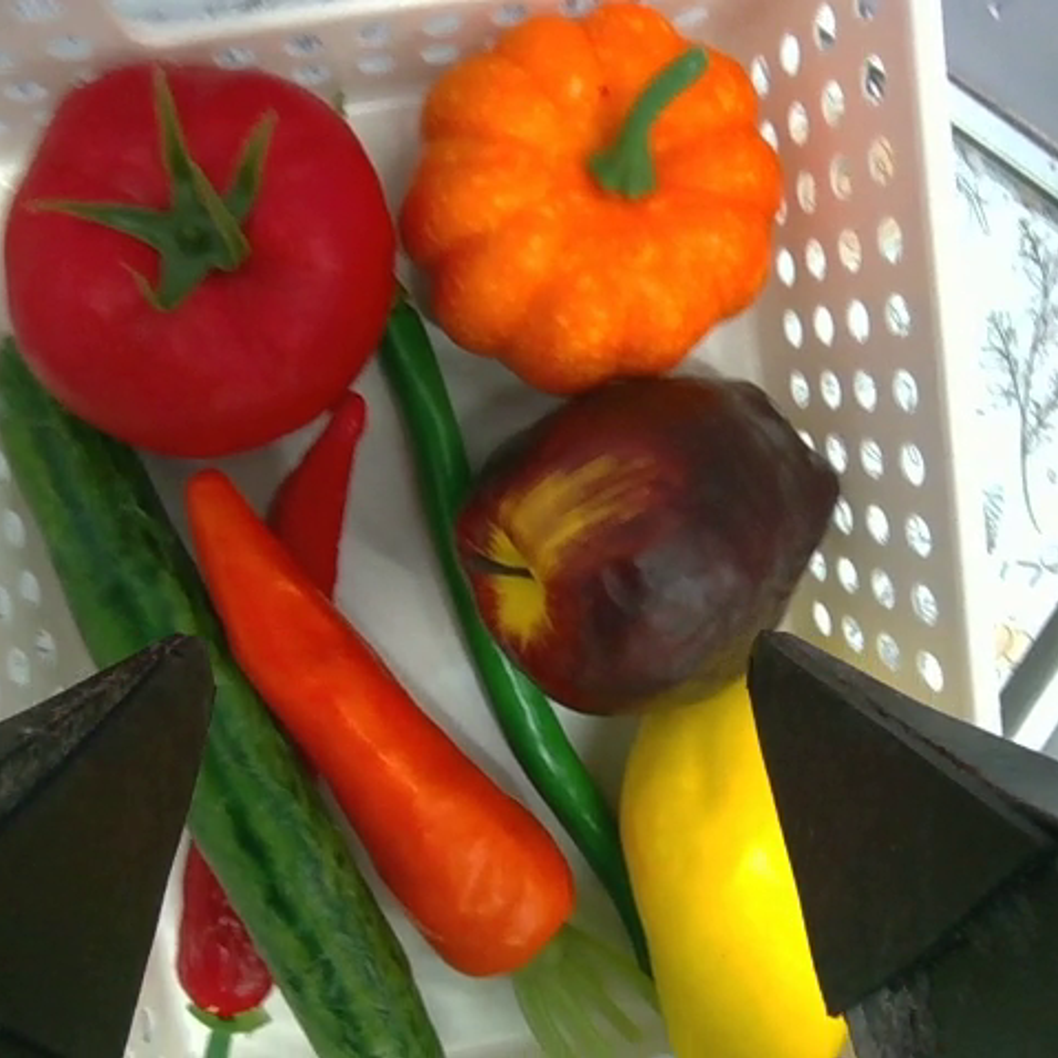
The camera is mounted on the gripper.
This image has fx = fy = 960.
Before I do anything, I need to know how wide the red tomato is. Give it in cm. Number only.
7.4
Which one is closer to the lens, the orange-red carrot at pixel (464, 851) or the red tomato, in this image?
red tomato
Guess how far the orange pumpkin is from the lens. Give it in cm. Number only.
19.3
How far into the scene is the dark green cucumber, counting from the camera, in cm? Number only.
21.1
